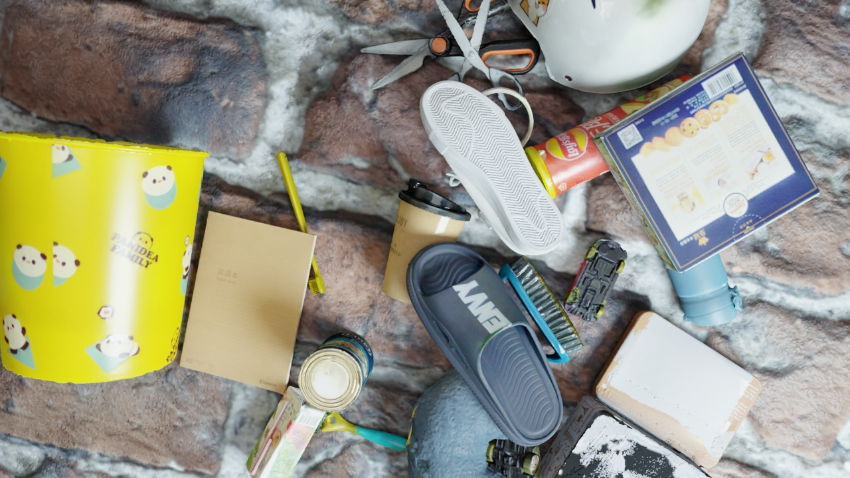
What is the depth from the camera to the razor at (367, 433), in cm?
78.6
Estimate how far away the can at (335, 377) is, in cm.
74.4
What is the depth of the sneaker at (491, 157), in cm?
74.4
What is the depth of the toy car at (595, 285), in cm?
76.6
